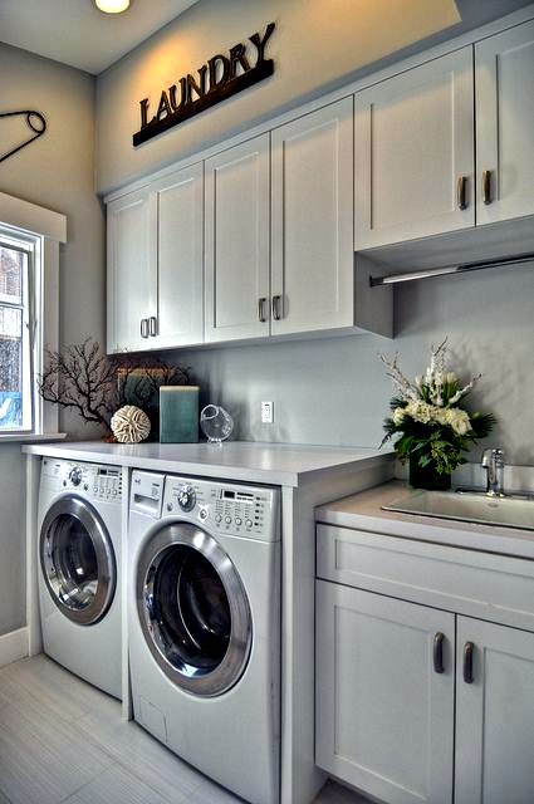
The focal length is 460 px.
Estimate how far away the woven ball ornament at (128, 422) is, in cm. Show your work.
Endpoints: (110, 424), (151, 424)
Real span ~ 20.5 cm
Span in the image = 151 - 110 = 41 px
Depth = focal length * real span / span in the image = 460 * 20.5 / 41 = 230.0 cm
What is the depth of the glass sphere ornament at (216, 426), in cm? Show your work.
Endpoints: (216, 405), (216, 443)
Real span ~ 18.9 cm
Span in the image = 443 - 405 = 38 px
Depth = focal length * real span / span in the image = 460 * 18.9 / 38 = 228.8 cm
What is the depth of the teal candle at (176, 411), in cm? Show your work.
Endpoints: (179, 385), (179, 443)
Real span ~ 28.8 cm
Span in the image = 443 - 385 = 58 px
Depth = focal length * real span / span in the image = 460 * 28.8 / 58 = 228.4 cm
